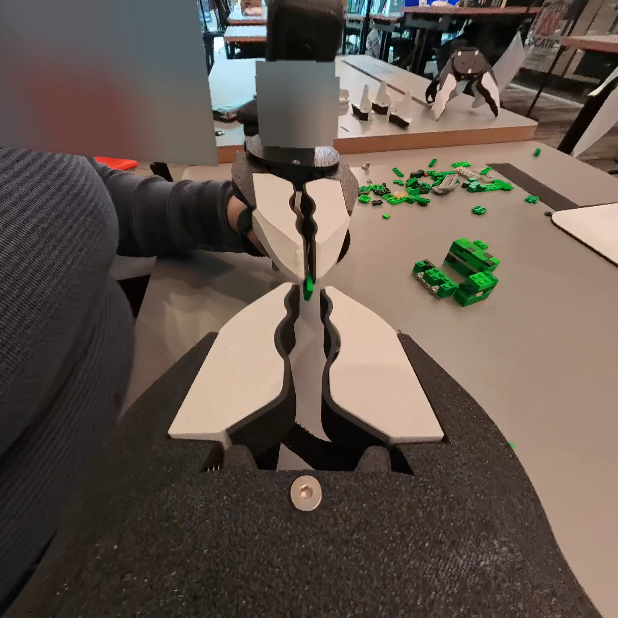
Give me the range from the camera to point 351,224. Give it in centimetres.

Somewhere near 38.1 cm.

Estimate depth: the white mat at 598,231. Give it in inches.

It's roughly 14.0 in from the lens.

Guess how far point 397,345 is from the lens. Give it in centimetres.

Roughly 9.0 cm from the viewpoint.

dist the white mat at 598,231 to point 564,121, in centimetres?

I'd say 383.4 cm.

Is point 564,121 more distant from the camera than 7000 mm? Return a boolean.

False

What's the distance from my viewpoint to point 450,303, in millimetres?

Looks like 280 mm.

